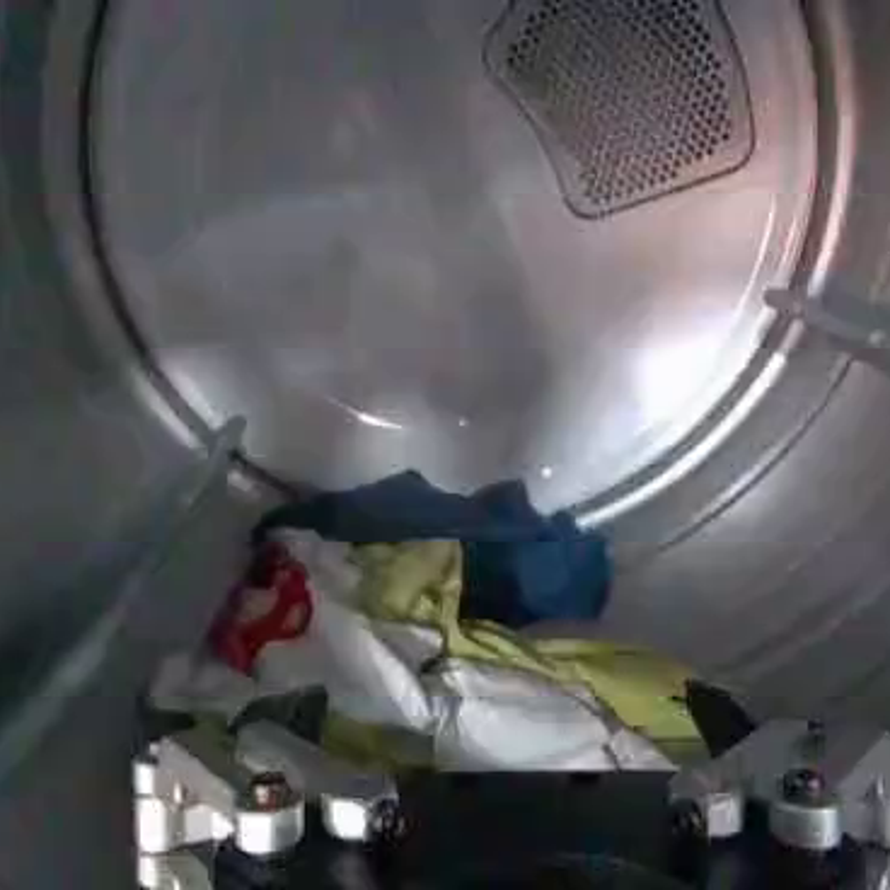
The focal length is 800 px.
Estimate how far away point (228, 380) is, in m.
0.644
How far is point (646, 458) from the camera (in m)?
0.643
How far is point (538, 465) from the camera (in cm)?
68.7
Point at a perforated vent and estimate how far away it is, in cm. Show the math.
Location: (627, 93)
Edges: (527, 119), (738, 49)
Apparent size = √((738 - 527)² + (119 - 49)²) = 222 px
Physical size ≈ 15.9 cm
Depth = focal length × physical size / apparent size = 800 × 15.9 / 222 = 57.3 cm
